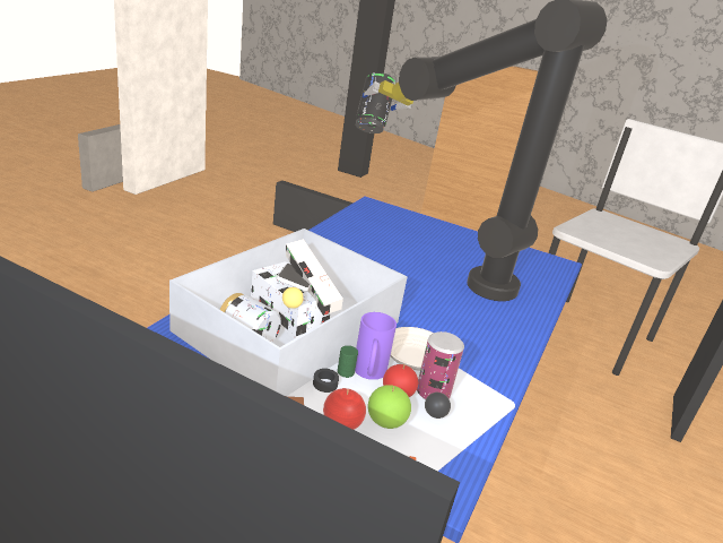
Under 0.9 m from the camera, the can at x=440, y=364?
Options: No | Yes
No
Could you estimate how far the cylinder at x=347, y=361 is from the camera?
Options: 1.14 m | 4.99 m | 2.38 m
1.14 m
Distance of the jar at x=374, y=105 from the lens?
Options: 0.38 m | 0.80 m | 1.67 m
1.67 m
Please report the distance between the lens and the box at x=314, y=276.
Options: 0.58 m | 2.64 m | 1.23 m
1.23 m
